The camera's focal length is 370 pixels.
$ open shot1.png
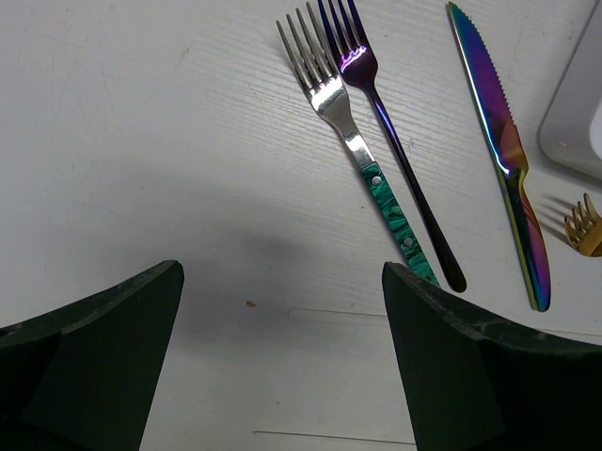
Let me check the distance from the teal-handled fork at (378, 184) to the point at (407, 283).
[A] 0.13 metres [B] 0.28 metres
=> A
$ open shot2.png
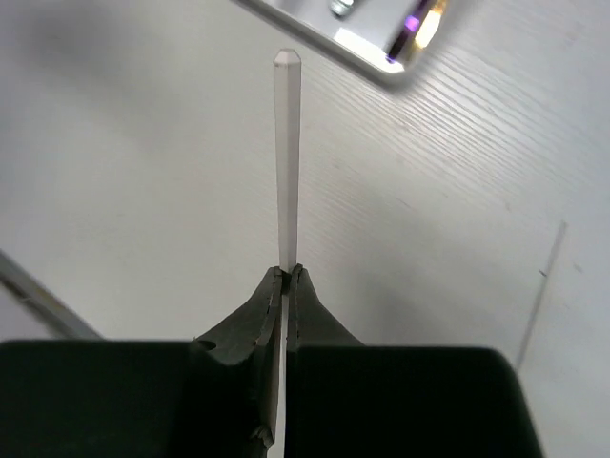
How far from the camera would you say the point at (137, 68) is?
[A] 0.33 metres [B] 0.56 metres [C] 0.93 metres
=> A
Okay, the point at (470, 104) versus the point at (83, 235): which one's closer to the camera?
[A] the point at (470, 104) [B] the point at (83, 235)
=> A
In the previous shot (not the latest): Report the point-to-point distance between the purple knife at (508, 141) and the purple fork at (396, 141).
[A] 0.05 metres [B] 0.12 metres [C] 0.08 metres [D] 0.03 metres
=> C
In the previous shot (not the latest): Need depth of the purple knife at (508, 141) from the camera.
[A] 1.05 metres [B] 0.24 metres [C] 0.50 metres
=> B
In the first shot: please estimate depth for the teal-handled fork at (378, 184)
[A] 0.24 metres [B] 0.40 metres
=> A
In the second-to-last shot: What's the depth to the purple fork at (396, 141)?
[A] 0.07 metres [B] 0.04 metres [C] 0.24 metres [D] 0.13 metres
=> C
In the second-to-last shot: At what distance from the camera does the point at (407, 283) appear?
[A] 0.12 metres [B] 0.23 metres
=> A
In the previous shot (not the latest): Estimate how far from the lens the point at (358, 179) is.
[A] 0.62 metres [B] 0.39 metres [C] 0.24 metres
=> C
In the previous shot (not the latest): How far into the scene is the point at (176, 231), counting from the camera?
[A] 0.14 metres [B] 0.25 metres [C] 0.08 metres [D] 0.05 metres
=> B
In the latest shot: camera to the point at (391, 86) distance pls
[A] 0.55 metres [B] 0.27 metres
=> B
